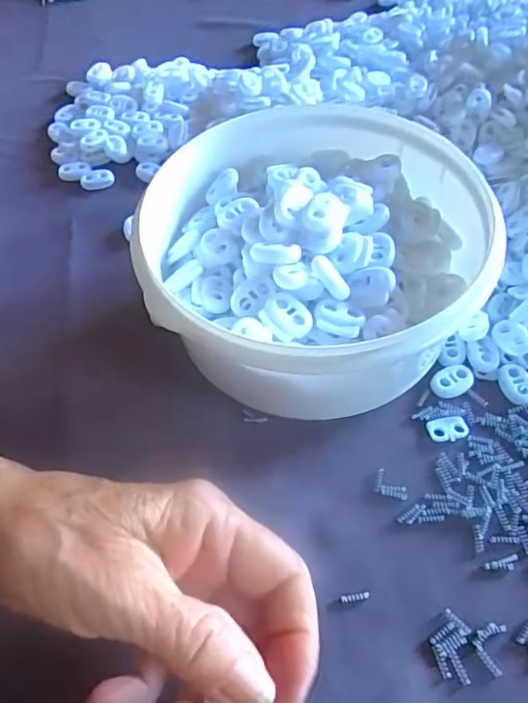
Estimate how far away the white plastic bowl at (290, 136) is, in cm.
27.5
